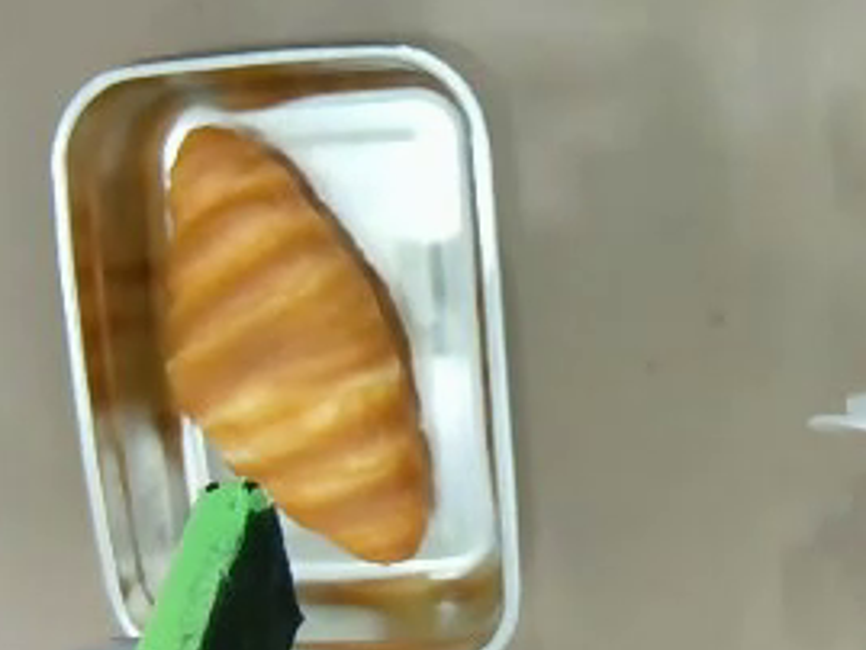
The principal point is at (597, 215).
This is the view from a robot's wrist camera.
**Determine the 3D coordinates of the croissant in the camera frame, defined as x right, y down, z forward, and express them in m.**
(-0.089, 0.035, 0.327)

